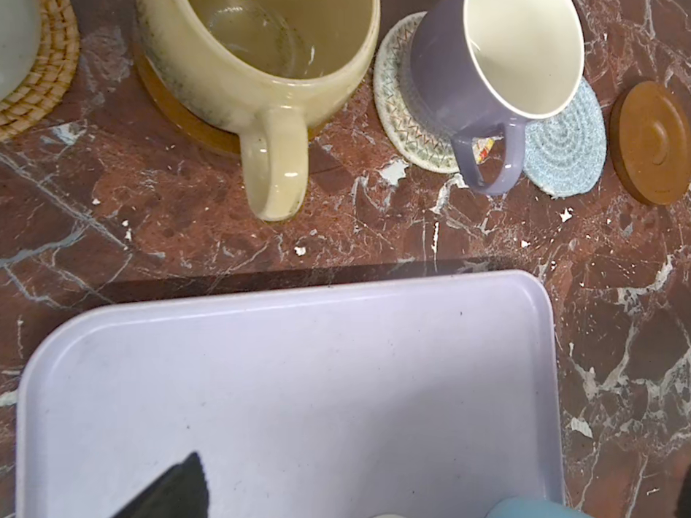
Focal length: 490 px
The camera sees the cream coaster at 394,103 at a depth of 12 inches.
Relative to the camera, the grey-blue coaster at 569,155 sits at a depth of 14 inches.
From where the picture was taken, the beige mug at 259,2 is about 11 inches away.
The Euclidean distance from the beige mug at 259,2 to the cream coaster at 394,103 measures 4 inches.
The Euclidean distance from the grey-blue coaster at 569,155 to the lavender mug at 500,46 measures 4 inches.
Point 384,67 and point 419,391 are 8 inches apart.
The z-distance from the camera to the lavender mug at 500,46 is 12 inches.
